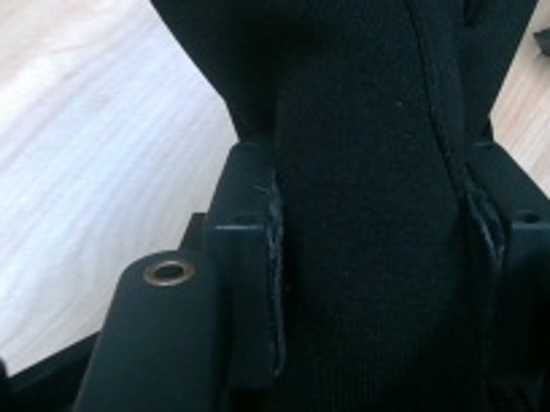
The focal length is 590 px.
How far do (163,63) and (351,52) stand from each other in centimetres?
18.5

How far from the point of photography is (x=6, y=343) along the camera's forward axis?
0.222 meters

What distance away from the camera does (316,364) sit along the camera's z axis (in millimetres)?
92

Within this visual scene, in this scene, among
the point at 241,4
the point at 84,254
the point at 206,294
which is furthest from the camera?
the point at 84,254

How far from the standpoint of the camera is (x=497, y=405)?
9.0cm

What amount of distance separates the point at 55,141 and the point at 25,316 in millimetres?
71

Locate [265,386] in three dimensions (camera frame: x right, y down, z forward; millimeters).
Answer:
(-1, 28, 93)

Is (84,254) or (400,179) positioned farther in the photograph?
(84,254)

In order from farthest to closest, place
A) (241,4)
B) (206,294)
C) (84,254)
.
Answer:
1. (84,254)
2. (241,4)
3. (206,294)

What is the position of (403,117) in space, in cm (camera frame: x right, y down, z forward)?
(2.0, -1.4, 9.1)

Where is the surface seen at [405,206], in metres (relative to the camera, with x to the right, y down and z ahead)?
(0.020, 0.000, 0.089)

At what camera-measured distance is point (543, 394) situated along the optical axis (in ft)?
0.278

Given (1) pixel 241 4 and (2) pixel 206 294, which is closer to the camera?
(2) pixel 206 294

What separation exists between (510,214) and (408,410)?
3.4cm

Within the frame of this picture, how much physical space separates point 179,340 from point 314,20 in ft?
0.182

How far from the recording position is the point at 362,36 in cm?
9.2

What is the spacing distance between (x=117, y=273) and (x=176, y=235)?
2.7cm

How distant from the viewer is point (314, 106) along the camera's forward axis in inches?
3.75

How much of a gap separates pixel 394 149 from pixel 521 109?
212 millimetres

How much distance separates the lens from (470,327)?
8.8 cm

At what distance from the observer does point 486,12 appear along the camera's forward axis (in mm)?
104

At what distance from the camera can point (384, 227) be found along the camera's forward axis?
0.090m
